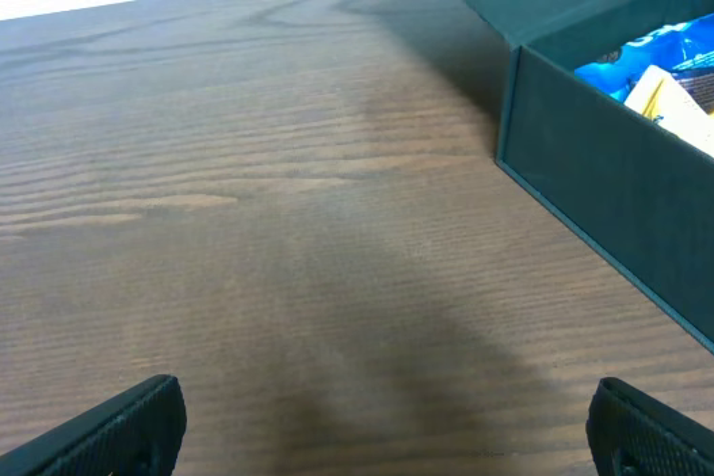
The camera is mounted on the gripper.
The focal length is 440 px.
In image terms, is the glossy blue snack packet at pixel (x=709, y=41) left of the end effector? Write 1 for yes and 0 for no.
0

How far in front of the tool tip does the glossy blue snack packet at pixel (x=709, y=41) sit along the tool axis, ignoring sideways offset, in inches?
Looks like 8.8 inches.

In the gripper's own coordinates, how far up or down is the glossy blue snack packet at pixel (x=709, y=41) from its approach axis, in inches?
Shift 2.6 inches up.

